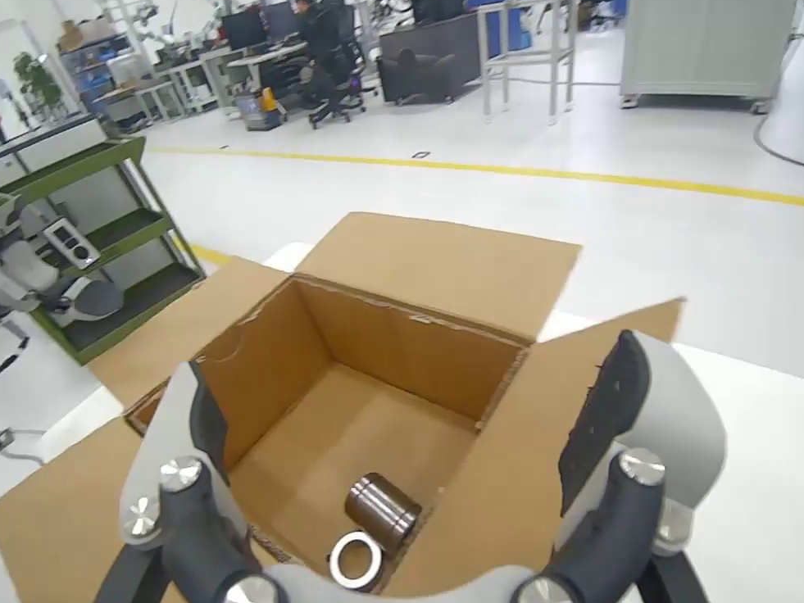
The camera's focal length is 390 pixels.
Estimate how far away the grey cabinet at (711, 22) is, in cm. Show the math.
Real span ≈ 102.9 cm
Endpoints: (625, 21), (794, 24)
Span in pixels = √((794 − 625)² + (24 − 21)²) = 169 px
Depth = focal length × real span / span in pixels = 390 × 102.9 / 169 = 237.5 cm
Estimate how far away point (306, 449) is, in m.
0.480
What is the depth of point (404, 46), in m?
3.806
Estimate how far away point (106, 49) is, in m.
4.796
